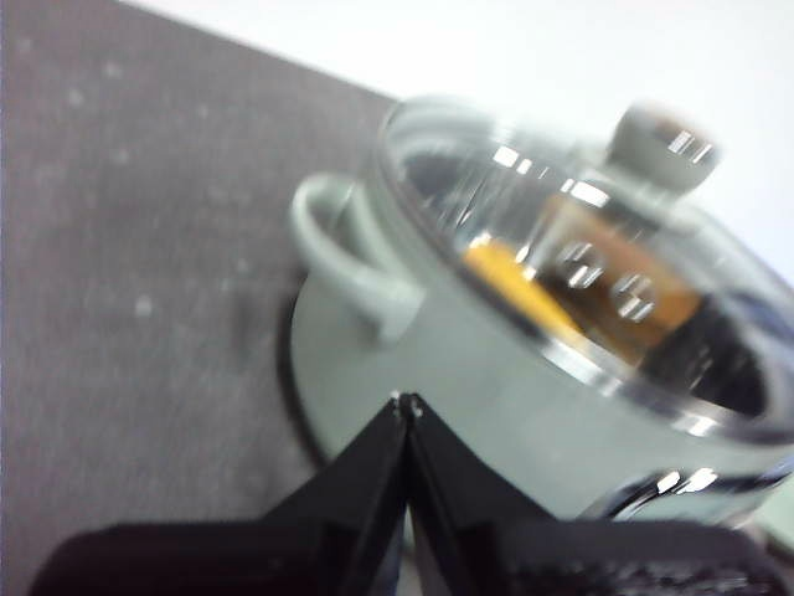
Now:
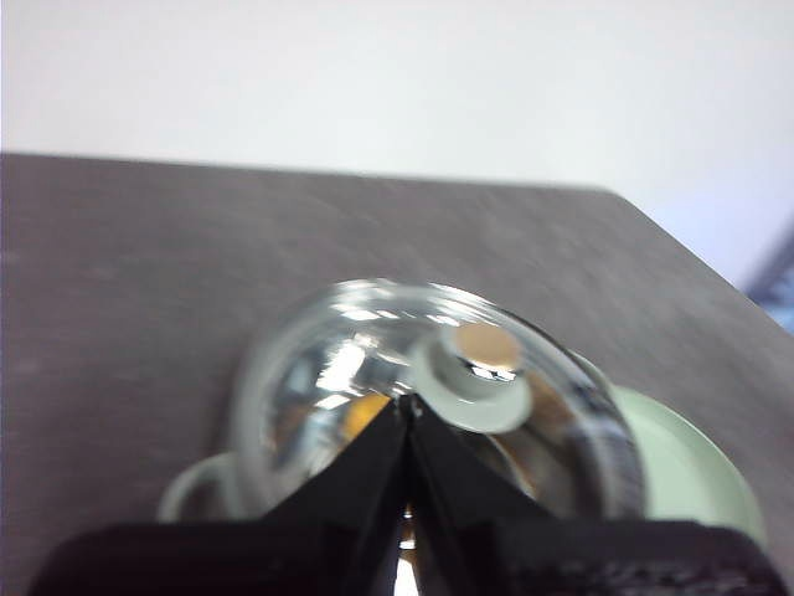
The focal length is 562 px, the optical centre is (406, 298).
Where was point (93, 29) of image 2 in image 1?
out of view
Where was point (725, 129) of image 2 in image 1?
out of view
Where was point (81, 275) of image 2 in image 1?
[181, 110]
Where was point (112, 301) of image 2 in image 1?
[207, 137]
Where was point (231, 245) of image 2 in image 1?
[328, 134]
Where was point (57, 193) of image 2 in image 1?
[169, 48]
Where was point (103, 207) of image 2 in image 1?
[210, 71]
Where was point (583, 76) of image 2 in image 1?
[701, 74]
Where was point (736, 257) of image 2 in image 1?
out of view
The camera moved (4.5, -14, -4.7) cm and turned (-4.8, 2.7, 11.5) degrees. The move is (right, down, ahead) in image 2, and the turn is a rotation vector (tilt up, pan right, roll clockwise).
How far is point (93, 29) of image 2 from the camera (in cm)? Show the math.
Same point in image 1: out of view, so can't triangulate
Depth ~ 59.9 cm
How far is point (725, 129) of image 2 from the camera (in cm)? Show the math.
Same point in image 1: out of view, so can't triangulate
Depth ~ 111.0 cm
